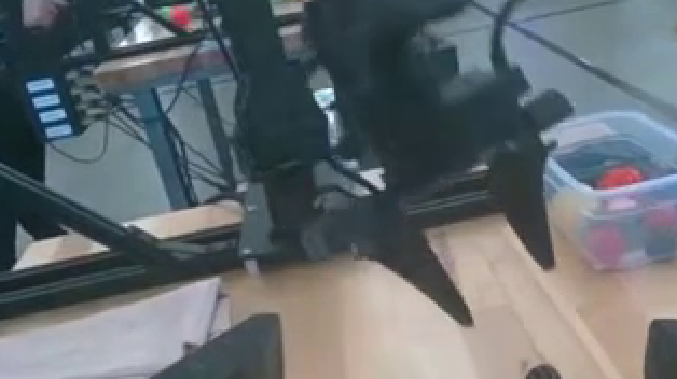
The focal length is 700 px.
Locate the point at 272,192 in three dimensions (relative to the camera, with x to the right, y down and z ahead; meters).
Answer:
(-0.063, 0.004, 0.707)

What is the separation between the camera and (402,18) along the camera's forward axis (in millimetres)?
358

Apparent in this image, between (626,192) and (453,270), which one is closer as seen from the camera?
(626,192)

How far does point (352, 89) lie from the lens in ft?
1.34

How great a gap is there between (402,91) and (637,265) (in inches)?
12.18

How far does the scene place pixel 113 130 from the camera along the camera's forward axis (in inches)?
86.63

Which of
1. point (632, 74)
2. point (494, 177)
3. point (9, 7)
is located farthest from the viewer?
point (632, 74)

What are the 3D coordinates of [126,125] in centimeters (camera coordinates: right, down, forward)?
(-61.3, -18.1, 214.1)

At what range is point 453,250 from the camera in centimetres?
66.5

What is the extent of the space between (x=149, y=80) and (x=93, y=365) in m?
1.48

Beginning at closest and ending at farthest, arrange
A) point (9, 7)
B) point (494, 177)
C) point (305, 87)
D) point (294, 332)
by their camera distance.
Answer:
point (494, 177) → point (294, 332) → point (305, 87) → point (9, 7)

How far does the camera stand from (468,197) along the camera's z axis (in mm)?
730

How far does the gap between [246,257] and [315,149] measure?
126mm

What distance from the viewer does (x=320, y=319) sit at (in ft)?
1.98

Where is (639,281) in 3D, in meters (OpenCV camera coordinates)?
(0.248, 0.075, 0.554)

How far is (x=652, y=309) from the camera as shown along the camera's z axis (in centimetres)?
51.8

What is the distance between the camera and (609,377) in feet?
1.51

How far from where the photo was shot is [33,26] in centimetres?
205.5

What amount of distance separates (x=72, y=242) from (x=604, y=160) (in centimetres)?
61.4

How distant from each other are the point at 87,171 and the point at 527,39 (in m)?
2.90

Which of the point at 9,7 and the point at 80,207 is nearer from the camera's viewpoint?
the point at 80,207

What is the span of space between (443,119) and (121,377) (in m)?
0.35

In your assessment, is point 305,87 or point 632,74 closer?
point 305,87
